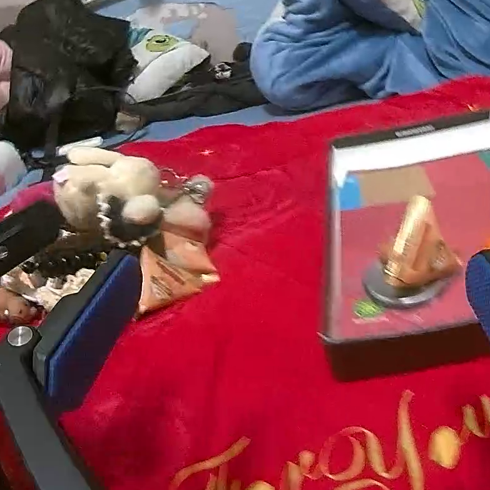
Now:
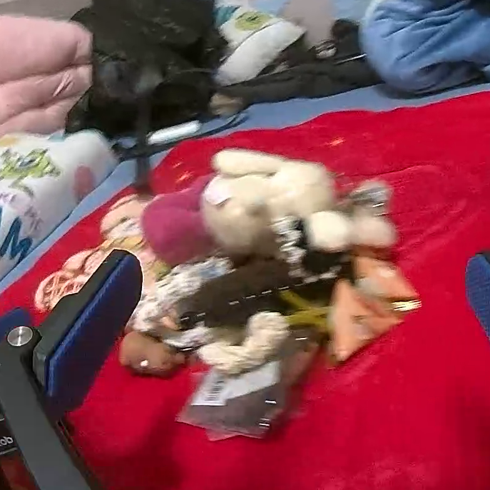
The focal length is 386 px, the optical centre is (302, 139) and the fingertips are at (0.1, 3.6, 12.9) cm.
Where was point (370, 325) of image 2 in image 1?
[167, 287]
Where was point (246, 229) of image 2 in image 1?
[80, 204]
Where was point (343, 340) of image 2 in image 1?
[143, 297]
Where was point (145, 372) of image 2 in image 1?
[7, 319]
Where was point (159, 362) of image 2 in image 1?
[16, 311]
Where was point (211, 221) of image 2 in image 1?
[57, 198]
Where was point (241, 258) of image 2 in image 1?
[82, 230]
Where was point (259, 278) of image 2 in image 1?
[85, 243]
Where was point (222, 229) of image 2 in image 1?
[64, 204]
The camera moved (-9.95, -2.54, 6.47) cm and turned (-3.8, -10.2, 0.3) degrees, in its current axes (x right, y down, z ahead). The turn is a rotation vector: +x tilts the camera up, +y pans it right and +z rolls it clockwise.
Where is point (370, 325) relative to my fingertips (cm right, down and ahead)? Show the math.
In image 1: (167, 287)
Lens distortion: too large to triangulate
Estimated depth ≈ 23.4 cm
Right of the camera ≈ 4.5 cm
Down from the camera ≈ 12.4 cm
Offset = (right, down, depth) − fingertips = (4.5, 12.4, 23.4) − (0.1, 3.6, 12.9) = (4.4, 8.8, 10.5) cm
Between the fingers? no
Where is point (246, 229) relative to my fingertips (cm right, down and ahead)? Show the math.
In image 1: (80, 204)
Lens distortion: too large to triangulate
Estimated depth ≈ 26.1 cm
Right of the camera ≈ -3.9 cm
Down from the camera ≈ 6.3 cm
Offset = (right, down, depth) − fingertips = (-3.9, 6.3, 26.1) − (0.1, 3.6, 12.9) = (-4.0, 2.7, 13.2) cm
Between the fingers? no
